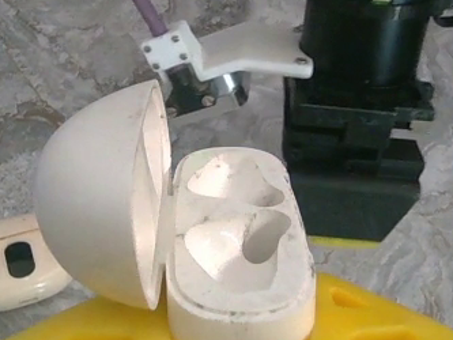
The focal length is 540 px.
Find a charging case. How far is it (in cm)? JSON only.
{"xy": [215, 229], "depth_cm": 7.3}
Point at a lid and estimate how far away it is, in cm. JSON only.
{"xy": [101, 189], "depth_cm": 6.5}
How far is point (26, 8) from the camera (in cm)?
42.4
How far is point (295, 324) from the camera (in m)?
0.063
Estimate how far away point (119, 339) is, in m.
0.068
